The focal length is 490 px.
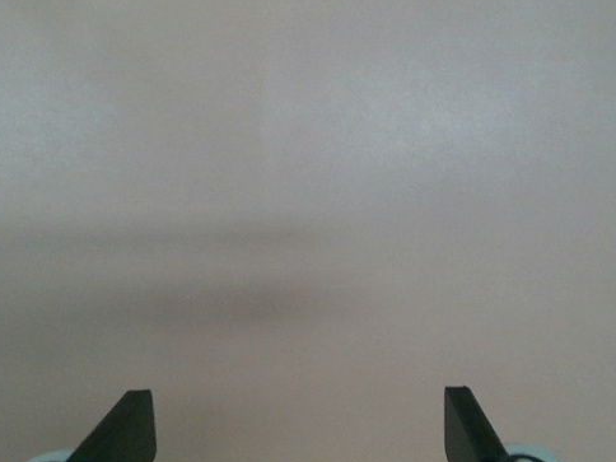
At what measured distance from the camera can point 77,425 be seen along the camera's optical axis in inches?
26.61

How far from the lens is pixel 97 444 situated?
12.3cm

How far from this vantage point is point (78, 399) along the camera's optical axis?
0.671 meters

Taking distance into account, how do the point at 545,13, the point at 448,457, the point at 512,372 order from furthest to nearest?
the point at 512,372
the point at 545,13
the point at 448,457

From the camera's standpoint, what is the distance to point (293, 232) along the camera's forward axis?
2.037ft

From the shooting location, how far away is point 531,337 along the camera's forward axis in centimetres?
61.8

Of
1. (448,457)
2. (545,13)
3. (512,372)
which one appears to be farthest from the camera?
(512,372)

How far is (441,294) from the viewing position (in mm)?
618

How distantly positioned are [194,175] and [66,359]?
0.298 m

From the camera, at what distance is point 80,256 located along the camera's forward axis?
0.645 metres

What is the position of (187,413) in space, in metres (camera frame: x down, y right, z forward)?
(0.240, -0.158, 0.664)

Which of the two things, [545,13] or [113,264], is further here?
[113,264]

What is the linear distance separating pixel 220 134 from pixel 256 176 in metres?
0.068

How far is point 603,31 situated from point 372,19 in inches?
10.92

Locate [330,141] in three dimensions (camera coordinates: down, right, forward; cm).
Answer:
(-10.9, 2.8, 60.1)

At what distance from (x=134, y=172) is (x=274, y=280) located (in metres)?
0.222

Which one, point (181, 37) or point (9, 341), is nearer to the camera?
point (181, 37)

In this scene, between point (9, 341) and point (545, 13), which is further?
point (9, 341)

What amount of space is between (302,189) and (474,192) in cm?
21.2

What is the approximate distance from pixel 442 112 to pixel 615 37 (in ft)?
0.734

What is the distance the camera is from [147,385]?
663 millimetres

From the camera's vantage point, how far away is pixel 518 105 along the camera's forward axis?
57.8cm

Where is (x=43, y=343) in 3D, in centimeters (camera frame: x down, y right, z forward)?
(14.6, -34.4, 66.3)
